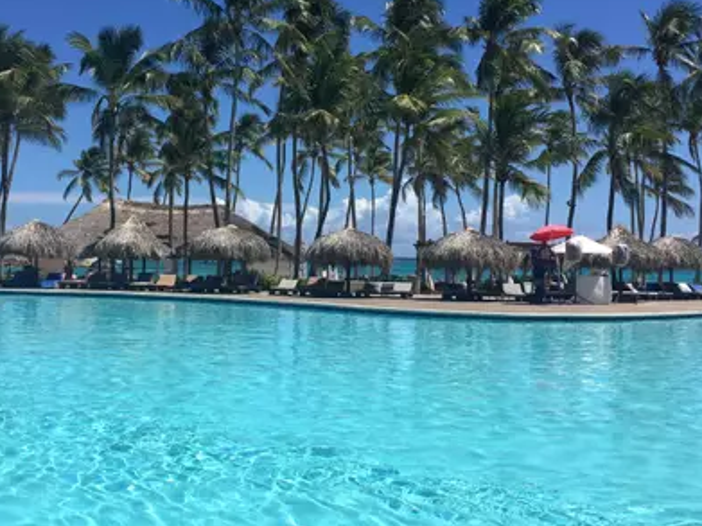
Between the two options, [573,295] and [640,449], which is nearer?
[640,449]

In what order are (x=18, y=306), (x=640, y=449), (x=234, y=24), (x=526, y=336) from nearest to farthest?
(x=640, y=449), (x=526, y=336), (x=18, y=306), (x=234, y=24)

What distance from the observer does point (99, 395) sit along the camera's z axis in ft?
30.7

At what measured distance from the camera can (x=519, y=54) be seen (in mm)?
32287

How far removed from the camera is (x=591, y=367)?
12491 mm

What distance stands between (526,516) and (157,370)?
693 cm

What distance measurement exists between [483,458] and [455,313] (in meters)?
12.8

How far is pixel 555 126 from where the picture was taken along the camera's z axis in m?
34.3

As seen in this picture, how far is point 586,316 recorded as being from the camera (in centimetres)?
1939

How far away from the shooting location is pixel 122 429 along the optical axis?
7.71 metres

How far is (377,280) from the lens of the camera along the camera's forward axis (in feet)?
93.0

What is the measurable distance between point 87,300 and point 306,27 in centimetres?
1422

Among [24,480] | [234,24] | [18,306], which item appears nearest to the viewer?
[24,480]

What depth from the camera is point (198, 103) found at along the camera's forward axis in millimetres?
32815

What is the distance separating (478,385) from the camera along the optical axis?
1069 centimetres

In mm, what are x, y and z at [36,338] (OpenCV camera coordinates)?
(-6107, 1474, 15057)

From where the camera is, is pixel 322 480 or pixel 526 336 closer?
pixel 322 480

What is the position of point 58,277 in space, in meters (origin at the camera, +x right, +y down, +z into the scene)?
(-11.27, 0.57, 29.78)

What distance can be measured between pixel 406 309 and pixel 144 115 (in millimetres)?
17352

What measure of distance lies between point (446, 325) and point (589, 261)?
10.3m

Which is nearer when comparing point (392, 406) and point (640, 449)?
point (640, 449)

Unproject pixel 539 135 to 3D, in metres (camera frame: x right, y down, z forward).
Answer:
(7.06, -4.81, 30.22)

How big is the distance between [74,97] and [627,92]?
23333 millimetres
